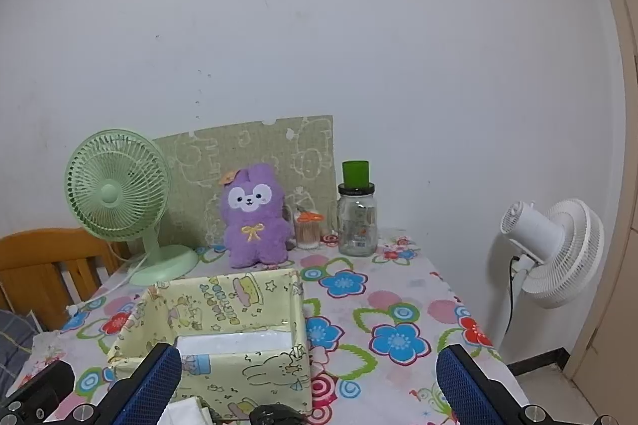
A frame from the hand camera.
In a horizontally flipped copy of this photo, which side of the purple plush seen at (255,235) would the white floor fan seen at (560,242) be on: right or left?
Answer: left
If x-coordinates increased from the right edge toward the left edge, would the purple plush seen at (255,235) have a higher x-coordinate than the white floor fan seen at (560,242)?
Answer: yes
